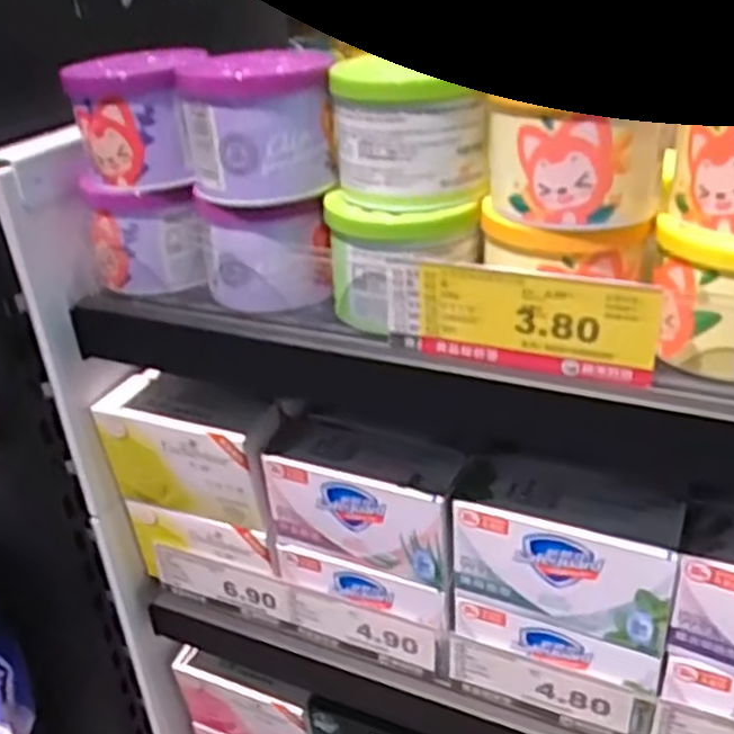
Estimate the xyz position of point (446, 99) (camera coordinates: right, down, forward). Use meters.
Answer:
(0.030, -0.102, 0.300)

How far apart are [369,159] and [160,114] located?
0.346 feet

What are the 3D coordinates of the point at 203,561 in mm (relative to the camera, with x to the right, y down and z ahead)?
(-96, 114, 458)

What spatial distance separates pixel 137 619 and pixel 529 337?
33.7 centimetres

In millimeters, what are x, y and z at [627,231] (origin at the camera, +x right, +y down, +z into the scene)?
(96, -50, 288)

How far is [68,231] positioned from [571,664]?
325 millimetres

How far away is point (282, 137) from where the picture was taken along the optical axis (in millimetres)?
319

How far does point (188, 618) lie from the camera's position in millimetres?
489

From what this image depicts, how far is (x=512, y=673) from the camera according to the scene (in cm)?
39.0

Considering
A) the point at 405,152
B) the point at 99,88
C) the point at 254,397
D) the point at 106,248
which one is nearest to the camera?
the point at 405,152

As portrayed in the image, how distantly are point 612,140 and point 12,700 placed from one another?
486 mm

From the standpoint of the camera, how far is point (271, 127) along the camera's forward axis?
0.316 meters

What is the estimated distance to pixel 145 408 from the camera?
1.365 ft

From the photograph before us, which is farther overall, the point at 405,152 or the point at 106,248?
the point at 106,248

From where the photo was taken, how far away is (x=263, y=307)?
357 mm

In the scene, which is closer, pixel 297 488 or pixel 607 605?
pixel 607 605

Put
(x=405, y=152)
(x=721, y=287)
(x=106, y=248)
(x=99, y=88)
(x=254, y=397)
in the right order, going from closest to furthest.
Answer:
(x=721, y=287) < (x=405, y=152) < (x=99, y=88) < (x=106, y=248) < (x=254, y=397)

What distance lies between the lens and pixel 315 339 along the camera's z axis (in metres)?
0.352

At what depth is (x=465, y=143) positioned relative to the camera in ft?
0.995

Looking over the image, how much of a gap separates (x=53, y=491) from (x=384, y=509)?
0.186m

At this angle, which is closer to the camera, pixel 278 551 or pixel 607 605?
pixel 607 605

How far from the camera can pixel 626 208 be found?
0.919 feet

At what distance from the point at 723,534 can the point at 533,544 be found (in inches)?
3.10
